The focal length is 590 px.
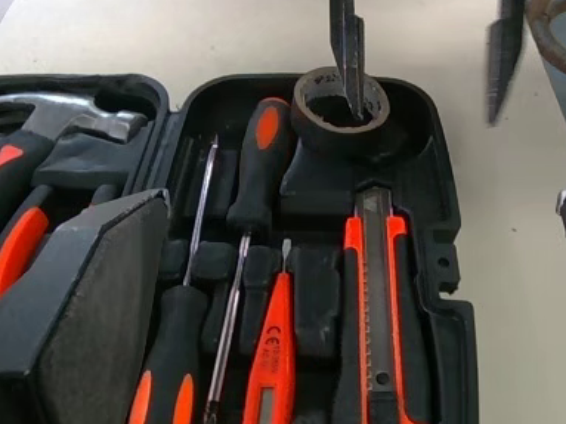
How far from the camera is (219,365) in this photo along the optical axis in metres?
0.23

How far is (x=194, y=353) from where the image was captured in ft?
0.77

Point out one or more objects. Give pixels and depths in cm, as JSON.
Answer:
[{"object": "slim orange tester", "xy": [268, 392], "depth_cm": 22.0}, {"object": "round dark tape measure", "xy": [342, 113], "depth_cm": 30.2}, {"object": "hammer", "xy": [48, 115], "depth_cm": 32.5}, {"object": "utility knife", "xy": [382, 342], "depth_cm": 22.7}]

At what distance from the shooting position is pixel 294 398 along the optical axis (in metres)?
0.23

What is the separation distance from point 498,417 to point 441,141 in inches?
5.03

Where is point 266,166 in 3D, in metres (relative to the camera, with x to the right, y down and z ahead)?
(-0.008, -0.023, 0.287)

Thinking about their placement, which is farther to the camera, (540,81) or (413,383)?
(540,81)

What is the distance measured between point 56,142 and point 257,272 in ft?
0.46

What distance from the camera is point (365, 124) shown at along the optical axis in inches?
11.44

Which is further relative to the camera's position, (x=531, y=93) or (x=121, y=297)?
(x=531, y=93)

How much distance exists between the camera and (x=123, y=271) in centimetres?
8.2

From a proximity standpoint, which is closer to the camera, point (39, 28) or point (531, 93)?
point (531, 93)

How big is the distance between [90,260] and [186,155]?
23.2cm

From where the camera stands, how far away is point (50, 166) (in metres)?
0.30

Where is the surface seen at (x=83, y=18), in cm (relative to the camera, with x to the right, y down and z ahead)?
(-14.4, -14.0, 42.4)

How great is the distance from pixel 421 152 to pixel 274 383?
0.13 meters

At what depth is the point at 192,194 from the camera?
292 mm

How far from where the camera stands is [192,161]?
0.30m
